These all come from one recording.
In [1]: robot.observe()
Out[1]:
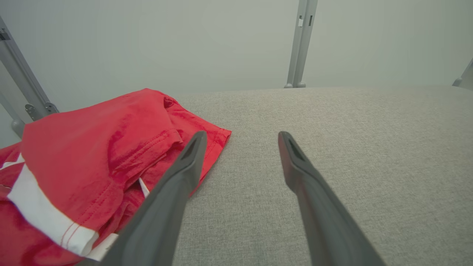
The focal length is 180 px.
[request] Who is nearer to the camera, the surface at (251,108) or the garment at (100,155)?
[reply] the garment at (100,155)
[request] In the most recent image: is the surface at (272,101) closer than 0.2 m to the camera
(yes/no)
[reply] no
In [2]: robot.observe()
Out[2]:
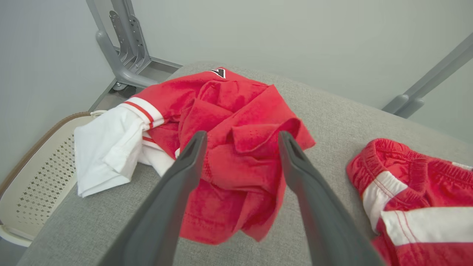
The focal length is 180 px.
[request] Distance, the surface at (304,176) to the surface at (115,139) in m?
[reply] approximately 0.163 m
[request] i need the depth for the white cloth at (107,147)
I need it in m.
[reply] approximately 0.160 m
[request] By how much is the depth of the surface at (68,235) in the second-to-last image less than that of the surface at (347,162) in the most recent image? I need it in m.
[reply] 0.111 m
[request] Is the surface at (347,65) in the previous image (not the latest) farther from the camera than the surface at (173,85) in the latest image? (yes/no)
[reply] yes
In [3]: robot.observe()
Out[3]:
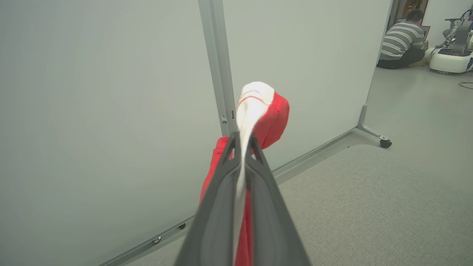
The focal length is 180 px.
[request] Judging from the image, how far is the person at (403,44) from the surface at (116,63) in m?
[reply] approximately 2.577 m
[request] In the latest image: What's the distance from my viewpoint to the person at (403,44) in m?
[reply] approximately 1.799 m
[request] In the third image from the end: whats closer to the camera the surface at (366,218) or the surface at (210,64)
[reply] the surface at (366,218)
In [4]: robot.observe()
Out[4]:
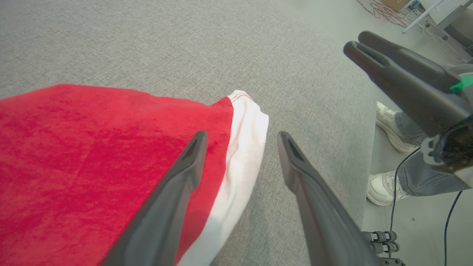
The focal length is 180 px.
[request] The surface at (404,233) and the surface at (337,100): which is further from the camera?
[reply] the surface at (404,233)
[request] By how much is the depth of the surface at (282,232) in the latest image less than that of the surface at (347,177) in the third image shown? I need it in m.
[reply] 0.393 m
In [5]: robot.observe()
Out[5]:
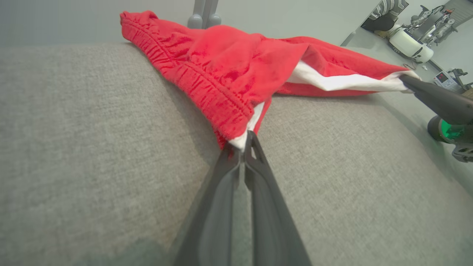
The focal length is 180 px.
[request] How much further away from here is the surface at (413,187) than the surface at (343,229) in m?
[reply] approximately 0.052 m
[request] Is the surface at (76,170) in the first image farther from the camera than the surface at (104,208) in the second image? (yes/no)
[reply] no
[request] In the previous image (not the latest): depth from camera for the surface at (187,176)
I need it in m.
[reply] approximately 0.077 m
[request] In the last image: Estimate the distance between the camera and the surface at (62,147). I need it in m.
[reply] approximately 0.070 m
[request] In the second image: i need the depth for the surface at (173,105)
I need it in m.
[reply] approximately 0.178 m
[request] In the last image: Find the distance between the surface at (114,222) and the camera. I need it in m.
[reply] approximately 0.063 m
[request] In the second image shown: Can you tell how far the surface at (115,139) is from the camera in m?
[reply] approximately 0.160 m
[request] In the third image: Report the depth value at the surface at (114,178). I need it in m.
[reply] approximately 0.438 m
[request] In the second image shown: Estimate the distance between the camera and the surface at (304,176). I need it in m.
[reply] approximately 0.078 m
